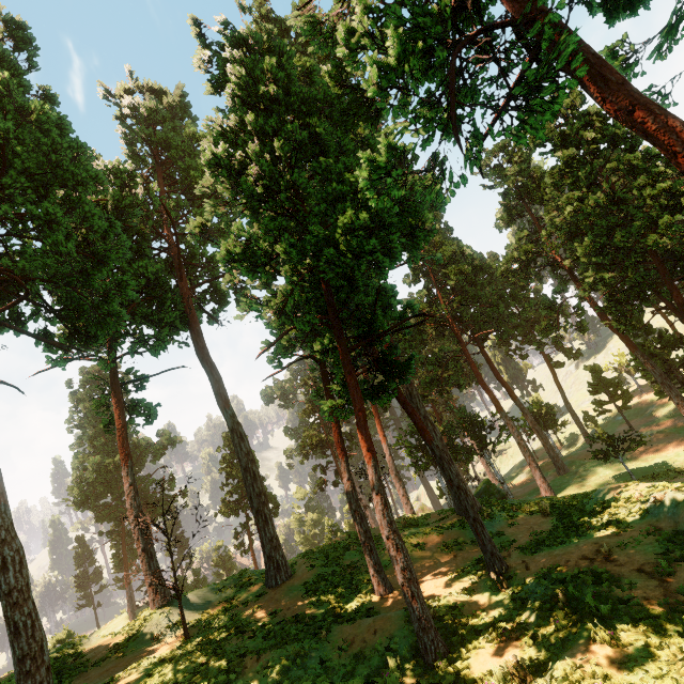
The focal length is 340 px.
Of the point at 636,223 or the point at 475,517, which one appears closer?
the point at 475,517

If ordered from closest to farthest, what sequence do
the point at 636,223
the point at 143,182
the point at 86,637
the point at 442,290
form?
the point at 86,637 < the point at 636,223 < the point at 143,182 < the point at 442,290

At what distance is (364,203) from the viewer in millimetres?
10539

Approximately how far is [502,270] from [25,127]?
3829cm

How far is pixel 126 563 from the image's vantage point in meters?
49.2

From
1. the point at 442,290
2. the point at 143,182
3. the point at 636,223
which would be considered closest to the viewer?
the point at 636,223

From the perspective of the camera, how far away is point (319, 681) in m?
10.8

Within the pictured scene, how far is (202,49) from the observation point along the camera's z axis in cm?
1302

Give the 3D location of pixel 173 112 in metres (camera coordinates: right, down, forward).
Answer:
(-15.60, -21.24, 31.69)

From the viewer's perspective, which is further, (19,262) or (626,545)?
(19,262)

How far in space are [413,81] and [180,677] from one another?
1895 cm

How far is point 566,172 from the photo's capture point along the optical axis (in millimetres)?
27391

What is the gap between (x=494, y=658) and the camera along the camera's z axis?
9.88 m

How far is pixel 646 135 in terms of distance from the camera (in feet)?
22.9

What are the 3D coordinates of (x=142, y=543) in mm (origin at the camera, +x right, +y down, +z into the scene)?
(-10928, 11045, 18750)

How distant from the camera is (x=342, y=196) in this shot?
35.4 ft

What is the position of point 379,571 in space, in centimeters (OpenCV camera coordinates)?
(175, 1059, 1580)

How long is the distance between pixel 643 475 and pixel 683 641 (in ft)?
93.6

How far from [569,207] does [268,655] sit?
1194 inches

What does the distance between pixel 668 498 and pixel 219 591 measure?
22.4 metres

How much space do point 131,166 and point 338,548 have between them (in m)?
27.8

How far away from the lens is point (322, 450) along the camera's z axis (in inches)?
1941

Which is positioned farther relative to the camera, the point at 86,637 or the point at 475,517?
the point at 86,637
